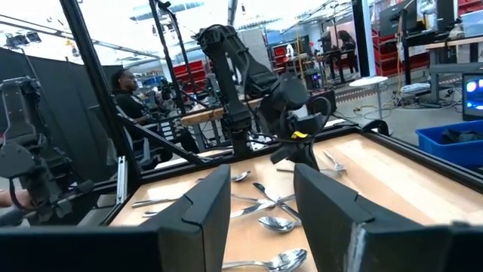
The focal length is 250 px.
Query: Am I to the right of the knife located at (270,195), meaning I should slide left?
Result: no
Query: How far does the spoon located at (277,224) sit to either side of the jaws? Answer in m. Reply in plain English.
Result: In the left-right direction, the spoon located at (277,224) is displaced from the claw by 0.050 metres to the right.
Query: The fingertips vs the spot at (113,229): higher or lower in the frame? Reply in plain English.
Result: In the frame, the fingertips appear higher than the spot at (113,229).
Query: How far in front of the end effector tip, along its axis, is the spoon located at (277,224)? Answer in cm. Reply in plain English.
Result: Depth-wise, along the approach, the spoon located at (277,224) lies in front of the fingers by 23.6 centimetres.
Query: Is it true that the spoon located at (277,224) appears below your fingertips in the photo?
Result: Yes.
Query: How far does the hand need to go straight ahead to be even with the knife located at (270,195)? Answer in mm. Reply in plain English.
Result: The axial distance from the jaws to the knife located at (270,195) is 351 millimetres.
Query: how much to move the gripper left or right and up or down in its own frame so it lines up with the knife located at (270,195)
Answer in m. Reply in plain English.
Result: Aligning the claw with the knife located at (270,195) in the tool frame takes 0.053 metres to the right and 0.251 metres down.
